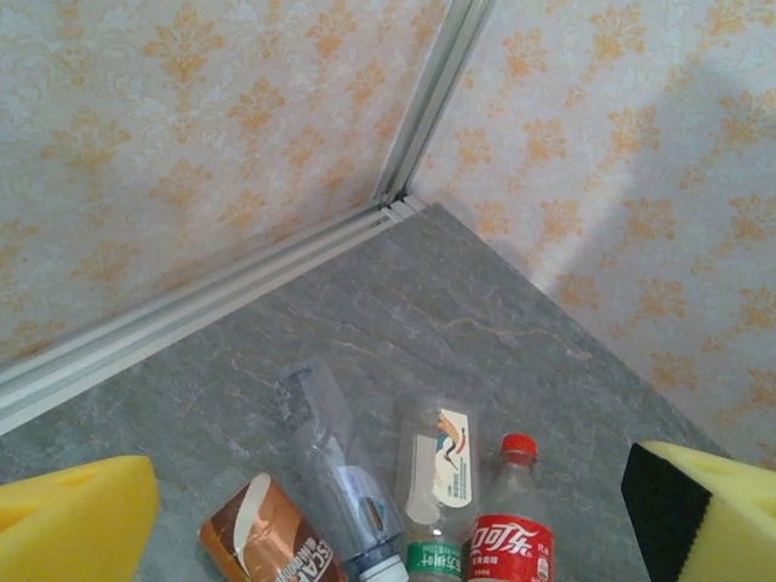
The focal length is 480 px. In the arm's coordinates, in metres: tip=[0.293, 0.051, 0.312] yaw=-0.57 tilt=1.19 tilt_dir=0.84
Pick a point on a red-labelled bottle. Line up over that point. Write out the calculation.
Red-labelled bottle: at (515, 534)
Spot straight below the gripper: below the image
Offset right in the image ≈ 0.190 m
Offset up in the image ≈ 0.058 m
Image right, in the arm's axes = (cos(yaw), sin(yaw)) = (cos(-0.57), sin(-0.57)) = (0.842, -0.540)
Image up, in the arm's axes = (-sin(yaw), cos(yaw)) = (0.540, 0.842)
Move = offset right * image right + offset up * image up = 0.190 * (0.842, -0.540) + 0.058 * (0.540, 0.842) = (0.191, -0.054) m
New position = tip + move = (0.293, 0.051) + (0.191, -0.054) = (0.484, -0.003) m
Length of the move = sqrt(0.191^2 + (-0.054)^2) = 0.198 m
Already lined up (within 0.02 m)? 0.198 >= 0.02, so no
